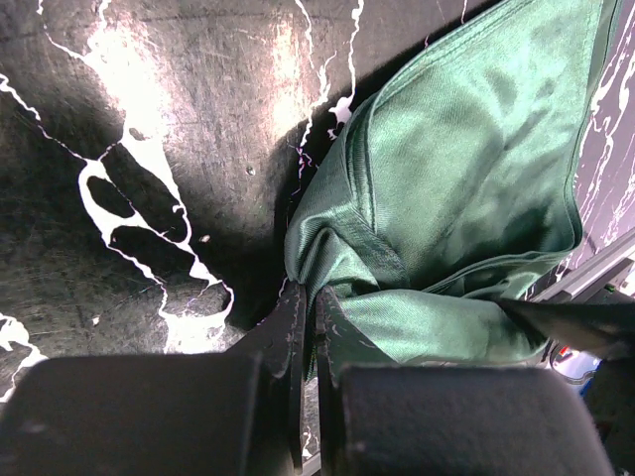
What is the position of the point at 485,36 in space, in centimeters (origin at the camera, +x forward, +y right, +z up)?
(16.1, 7.0, 8.6)

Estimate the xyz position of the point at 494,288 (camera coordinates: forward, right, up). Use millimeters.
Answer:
(237, 108, -29)

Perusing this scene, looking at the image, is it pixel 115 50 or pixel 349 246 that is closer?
pixel 115 50

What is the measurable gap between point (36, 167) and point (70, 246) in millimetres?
22

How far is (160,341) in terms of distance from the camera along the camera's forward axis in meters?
0.130

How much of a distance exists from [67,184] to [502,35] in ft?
0.581

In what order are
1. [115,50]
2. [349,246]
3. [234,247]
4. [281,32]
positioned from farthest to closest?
[349,246] → [234,247] → [281,32] → [115,50]

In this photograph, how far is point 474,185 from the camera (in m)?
0.203

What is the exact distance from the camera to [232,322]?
0.146 m

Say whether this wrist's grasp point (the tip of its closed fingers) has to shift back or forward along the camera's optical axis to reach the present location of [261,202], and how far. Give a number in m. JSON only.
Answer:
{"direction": "back", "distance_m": 0.018}

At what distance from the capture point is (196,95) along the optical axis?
0.104 m

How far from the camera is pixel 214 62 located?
103mm

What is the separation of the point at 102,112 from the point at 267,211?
58mm

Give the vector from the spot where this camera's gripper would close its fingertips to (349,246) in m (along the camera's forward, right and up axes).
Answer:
(0.003, 0.014, 0.017)

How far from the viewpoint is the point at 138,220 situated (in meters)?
0.109

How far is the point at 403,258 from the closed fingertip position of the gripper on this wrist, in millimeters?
60

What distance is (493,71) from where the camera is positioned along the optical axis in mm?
175

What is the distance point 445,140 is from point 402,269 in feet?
0.205

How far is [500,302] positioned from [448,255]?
0.056 metres

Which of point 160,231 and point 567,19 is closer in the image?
point 160,231

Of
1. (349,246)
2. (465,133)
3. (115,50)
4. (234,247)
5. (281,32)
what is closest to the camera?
(115,50)

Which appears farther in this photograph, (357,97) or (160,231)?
(357,97)

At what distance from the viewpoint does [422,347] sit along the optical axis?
19.1 centimetres

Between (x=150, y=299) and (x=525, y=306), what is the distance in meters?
0.214

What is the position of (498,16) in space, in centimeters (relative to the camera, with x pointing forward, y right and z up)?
(15.9, 7.5, 9.4)

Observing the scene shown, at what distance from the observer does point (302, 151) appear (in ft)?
0.433

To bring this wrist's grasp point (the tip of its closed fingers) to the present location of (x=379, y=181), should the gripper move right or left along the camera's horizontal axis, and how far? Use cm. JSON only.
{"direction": "right", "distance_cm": 2.7}
